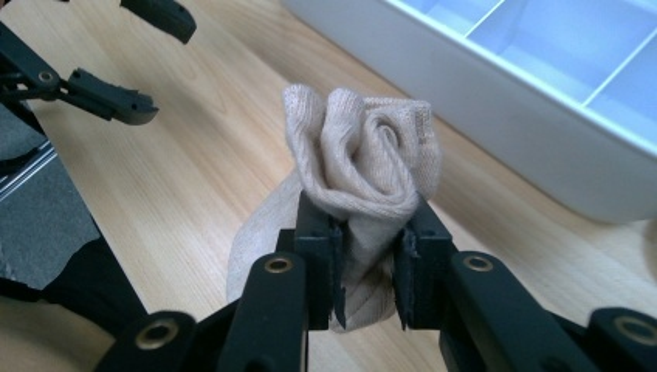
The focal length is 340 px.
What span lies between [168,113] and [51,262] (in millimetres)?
1117

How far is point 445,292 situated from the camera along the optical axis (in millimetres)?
72

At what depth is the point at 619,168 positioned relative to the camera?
12.6 cm

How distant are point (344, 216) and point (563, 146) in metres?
0.115

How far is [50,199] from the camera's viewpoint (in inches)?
44.76

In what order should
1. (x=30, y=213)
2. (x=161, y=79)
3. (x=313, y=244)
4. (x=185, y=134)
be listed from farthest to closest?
(x=30, y=213) > (x=161, y=79) > (x=185, y=134) > (x=313, y=244)

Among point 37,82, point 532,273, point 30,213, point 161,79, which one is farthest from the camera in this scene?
point 30,213

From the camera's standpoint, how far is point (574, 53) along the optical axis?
193 mm

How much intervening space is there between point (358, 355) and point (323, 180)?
0.136 meters

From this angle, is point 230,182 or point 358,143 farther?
point 230,182

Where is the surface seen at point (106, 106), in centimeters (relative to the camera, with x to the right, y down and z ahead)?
(-11.5, -4.1, 17.3)

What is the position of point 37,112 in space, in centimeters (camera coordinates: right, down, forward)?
(-26.2, -6.6, 30.1)

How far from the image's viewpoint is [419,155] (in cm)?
9.0

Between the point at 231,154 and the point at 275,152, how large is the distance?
33 mm

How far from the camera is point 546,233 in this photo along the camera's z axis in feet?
0.592

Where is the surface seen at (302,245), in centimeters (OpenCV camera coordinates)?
(-0.5, 1.2, 7.0)

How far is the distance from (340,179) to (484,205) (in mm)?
143

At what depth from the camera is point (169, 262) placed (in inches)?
8.75

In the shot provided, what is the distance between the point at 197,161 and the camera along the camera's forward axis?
0.246 m

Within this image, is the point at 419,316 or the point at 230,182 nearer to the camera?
the point at 419,316

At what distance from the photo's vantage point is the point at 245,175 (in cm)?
23.3

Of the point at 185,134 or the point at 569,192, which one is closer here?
the point at 569,192

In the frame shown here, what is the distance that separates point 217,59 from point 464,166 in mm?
209
